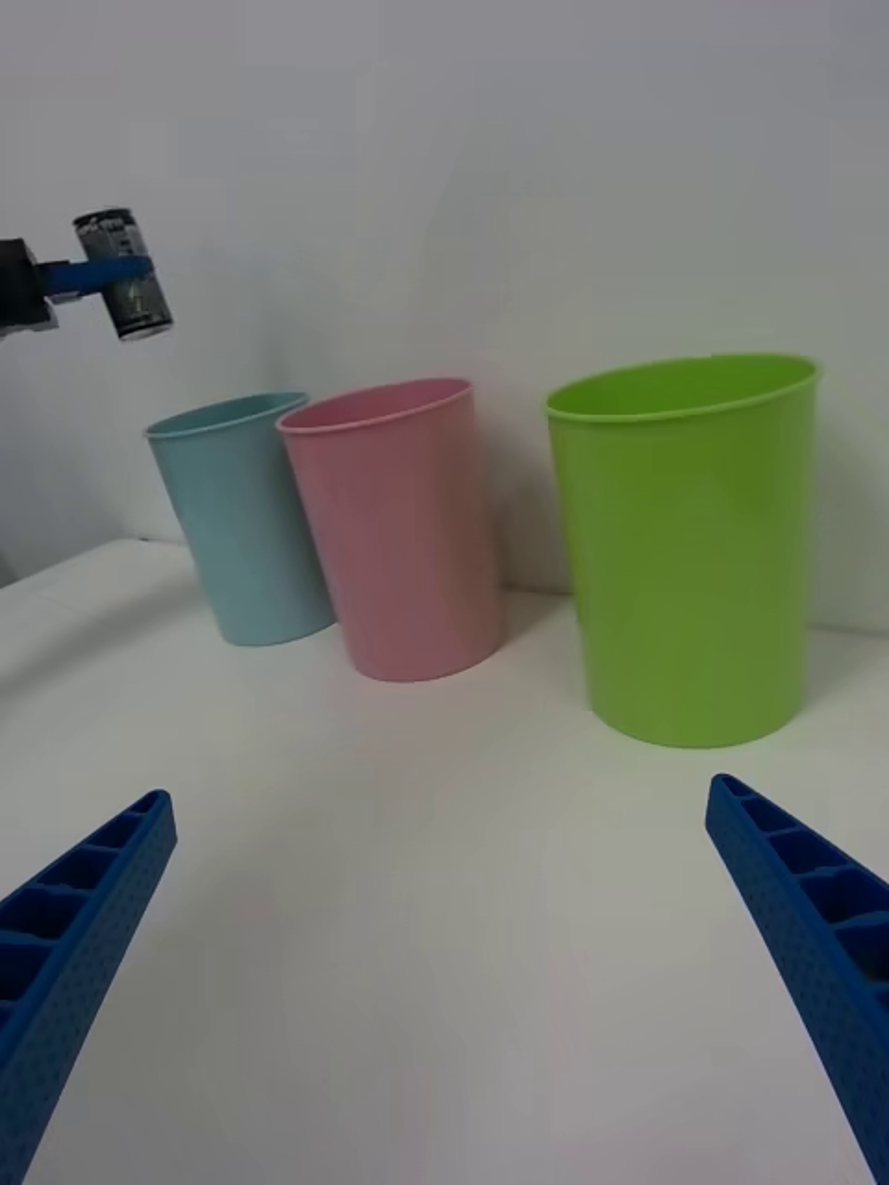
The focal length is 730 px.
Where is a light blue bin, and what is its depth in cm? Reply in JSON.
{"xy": [245, 524], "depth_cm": 65.5}
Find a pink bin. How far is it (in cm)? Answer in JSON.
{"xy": [397, 508], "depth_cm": 52.2}
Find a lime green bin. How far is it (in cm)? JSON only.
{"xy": [686, 521], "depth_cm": 38.6}
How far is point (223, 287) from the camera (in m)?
0.752
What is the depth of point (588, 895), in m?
0.389
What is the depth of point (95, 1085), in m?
0.349
